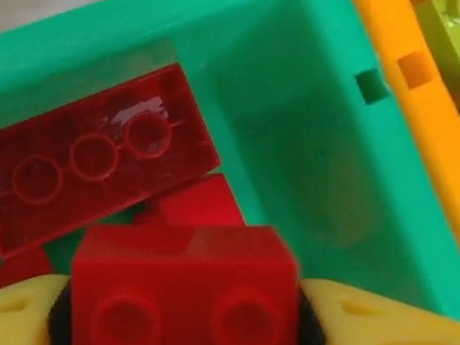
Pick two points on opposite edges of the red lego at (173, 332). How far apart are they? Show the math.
Real span ~ 3.1 cm
Edge pixels: (72, 332), (297, 332)
Span in pixels = 297 - 72 = 225 px
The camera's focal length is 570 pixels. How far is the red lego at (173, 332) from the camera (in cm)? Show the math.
Depth = focal length * real span / span in pixels = 570 * 3.1 / 225 = 7.9 cm
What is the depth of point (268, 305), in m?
0.077
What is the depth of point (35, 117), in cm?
15.2
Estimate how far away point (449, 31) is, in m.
0.188
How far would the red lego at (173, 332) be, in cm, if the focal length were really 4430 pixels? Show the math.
Depth = focal length * real span / span in pixels = 4430 * 3.1 / 225 = 61.0 cm
